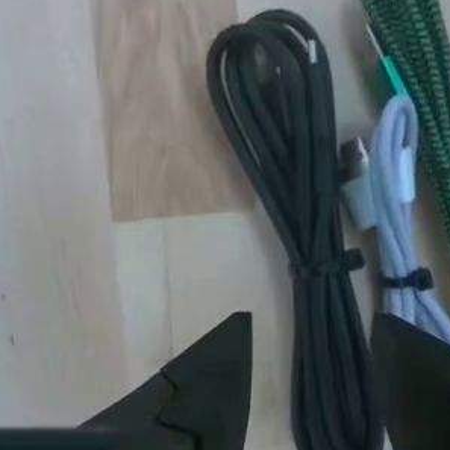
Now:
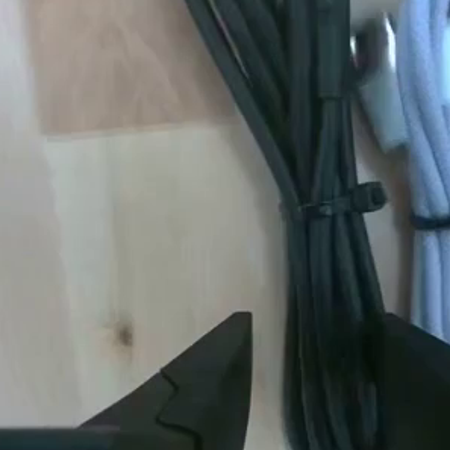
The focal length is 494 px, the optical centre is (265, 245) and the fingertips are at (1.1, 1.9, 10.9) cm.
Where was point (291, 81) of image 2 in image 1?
[297, 182]
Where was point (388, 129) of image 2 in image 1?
[363, 216]
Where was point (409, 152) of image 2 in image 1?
[378, 233]
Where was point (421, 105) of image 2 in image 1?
[387, 204]
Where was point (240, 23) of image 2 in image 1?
[261, 144]
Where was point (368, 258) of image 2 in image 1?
[354, 305]
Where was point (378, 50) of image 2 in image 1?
[355, 162]
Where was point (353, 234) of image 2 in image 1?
[342, 287]
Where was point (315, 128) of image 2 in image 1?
[314, 213]
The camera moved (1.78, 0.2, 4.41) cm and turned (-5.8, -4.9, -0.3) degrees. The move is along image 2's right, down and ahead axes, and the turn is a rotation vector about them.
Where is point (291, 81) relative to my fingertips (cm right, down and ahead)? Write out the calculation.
Same point in image 1: (297, 182)
Lens distortion: small
Without the rotation = (297, 182) rotated by (5.8, 4.9, 0.3) degrees = (341, 130)
Disparity in x = 341 - 291 = 50 px
Pixels from centre = 341 - 265 = 76 px
Depth = (focal length * move right - pixels from centre * move ahead) / disparity = (494 * 1.78 - 76 * 4.41) / 50 = (879.32 - 335.16) / 50 = 544.16 / 50 = 10.9 cm
Right of the camera = (x - centre x) * depth / focal length = (291 - 265) * 10.9 / 494 = 0.6 cm
Down from the camera = (y - centre y) * depth / focal length = (81 - 245) * 10.9 / 494 = -3.6 cm
From the fingertips = (right, down, depth) - fingertips = (0.6, -3.6, 10.9) - (1.1, 1.9, 10.9) = (-0.5, -5.5, 0.0) cm
Between the fingers? no
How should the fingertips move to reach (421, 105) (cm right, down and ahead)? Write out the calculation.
Same point in image 1: (387, 204)
Lens distortion: small
Without the rotation = (387, 204) rotated by (5.8, 4.9, 0.3) degrees = (435, 152)
Disparity in y = 152 - 105 = 47 px
Pixels from centre = 152 - 245 = -93 px
Depth = (focal length * move down - pixels from centre * move ahead) / disparity = (494 * 0.2 - (-93) * 4.41) / 47 = (98.8 - (-410.13)) / 47 = 508.93 / 47 = 10.8 cm
Right of the camera = (x - centre x) * depth / focal length = (421 - 265) * 10.8 / 494 = 3.4 cm
Down from the camera = (y - centre y) * depth / focal length = (105 - 245) * 10.8 / 494 = -3.1 cm
From the fingertips = (right, down, depth) - fingertips = (3.4, -3.1, 10.8) - (1.1, 1.9, 10.9) = (2.3, -5.0, -0.1) cm
Between the fingers? no
